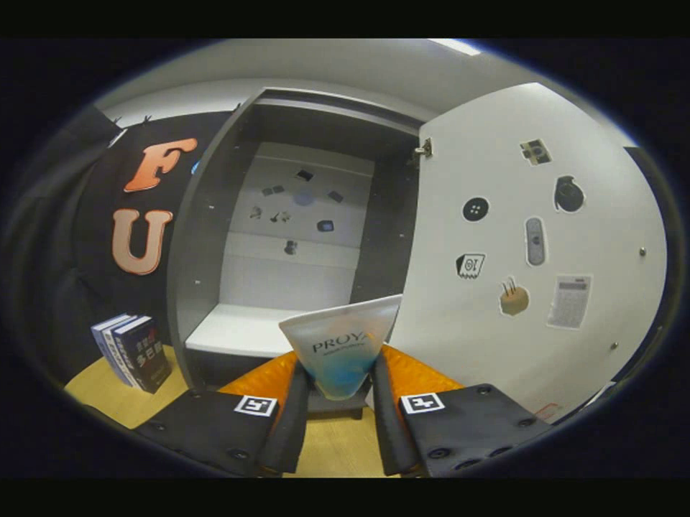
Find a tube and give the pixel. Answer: (340, 340)
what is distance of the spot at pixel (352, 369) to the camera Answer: approximately 10.9 centimeters
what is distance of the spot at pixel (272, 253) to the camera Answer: approximately 66.1 centimeters
